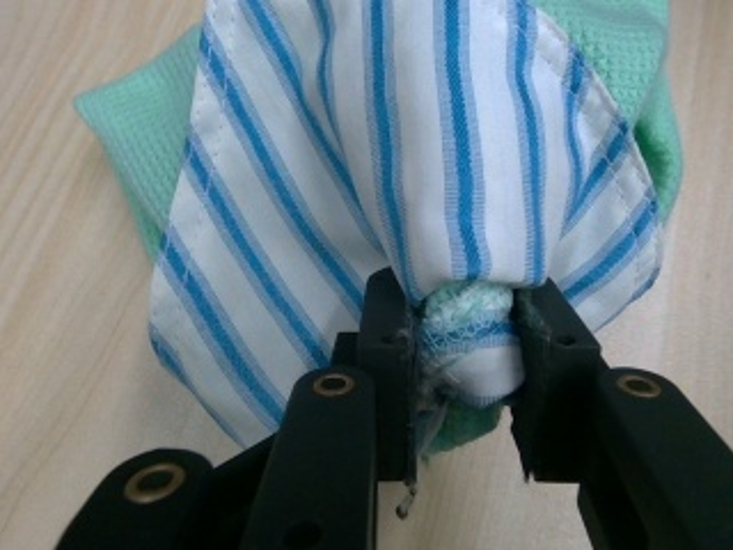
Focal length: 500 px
Depth of the point at column 326, row 429 from the viewer? Answer in a sentence. -> The point at column 326, row 429 sits 6.2 cm from the camera.
Depth of the green cloth at column 138, row 108 from the viewer? Answer in a sentence. -> The green cloth at column 138, row 108 sits 15.0 cm from the camera.
Depth of the point at column 163, row 195 from the viewer? Answer in a sentence. -> The point at column 163, row 195 sits 13.2 cm from the camera.
Depth of the point at column 33, row 438 from the viewer? Answer in a sentence. -> The point at column 33, row 438 sits 14.1 cm from the camera.
Depth of the point at column 502, row 276 from the viewer? Answer in a sentence. -> The point at column 502, row 276 sits 8.4 cm from the camera.
